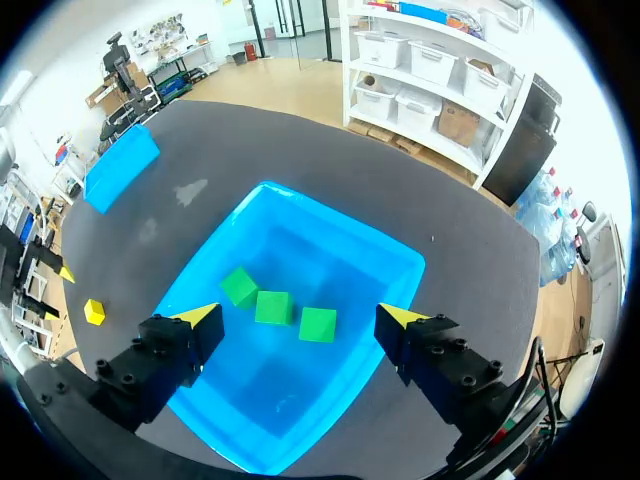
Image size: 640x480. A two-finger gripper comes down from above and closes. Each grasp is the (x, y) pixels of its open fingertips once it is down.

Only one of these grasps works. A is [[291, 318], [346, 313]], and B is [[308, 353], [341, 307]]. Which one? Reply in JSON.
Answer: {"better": "B", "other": "blocked"}

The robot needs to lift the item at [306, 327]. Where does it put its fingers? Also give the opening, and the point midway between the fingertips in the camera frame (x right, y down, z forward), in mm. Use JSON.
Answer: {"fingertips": [[303, 347], [329, 303]], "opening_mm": 50, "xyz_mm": [9, 88, 189]}

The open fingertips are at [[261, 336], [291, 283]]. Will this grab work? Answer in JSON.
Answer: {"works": true}

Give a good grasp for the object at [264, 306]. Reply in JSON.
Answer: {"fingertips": [[259, 329], [298, 293]]}

